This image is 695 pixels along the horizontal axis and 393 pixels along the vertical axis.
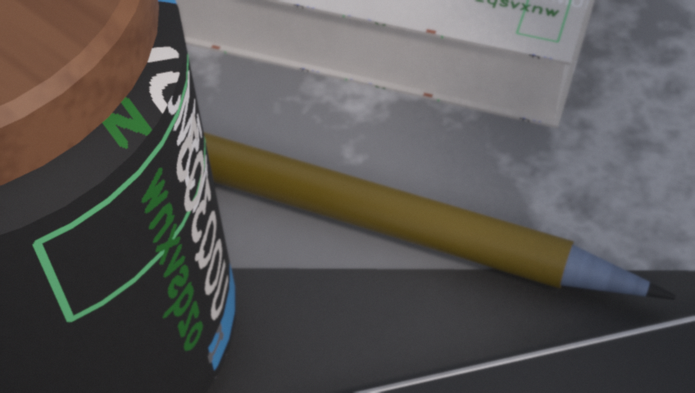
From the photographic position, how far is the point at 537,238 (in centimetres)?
25.8

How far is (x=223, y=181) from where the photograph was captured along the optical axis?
0.279 m

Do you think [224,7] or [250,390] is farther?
[224,7]

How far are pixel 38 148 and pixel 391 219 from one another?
0.120m

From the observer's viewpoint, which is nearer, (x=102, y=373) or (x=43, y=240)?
(x=43, y=240)

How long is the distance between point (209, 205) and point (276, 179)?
58mm

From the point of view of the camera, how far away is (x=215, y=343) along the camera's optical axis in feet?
0.777

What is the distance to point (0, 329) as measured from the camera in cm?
18.3

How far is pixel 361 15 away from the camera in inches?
11.34

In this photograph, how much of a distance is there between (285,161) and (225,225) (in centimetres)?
2.3

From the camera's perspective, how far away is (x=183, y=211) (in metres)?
0.199

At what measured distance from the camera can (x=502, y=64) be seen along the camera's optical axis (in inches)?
11.27

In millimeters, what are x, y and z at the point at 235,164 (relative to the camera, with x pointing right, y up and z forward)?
(-29, 8, 276)

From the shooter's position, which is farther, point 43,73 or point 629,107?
point 629,107

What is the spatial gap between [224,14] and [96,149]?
0.143 meters

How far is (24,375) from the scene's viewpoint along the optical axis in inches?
7.70

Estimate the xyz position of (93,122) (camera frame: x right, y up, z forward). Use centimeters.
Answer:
(-3.9, 1.1, 16.7)
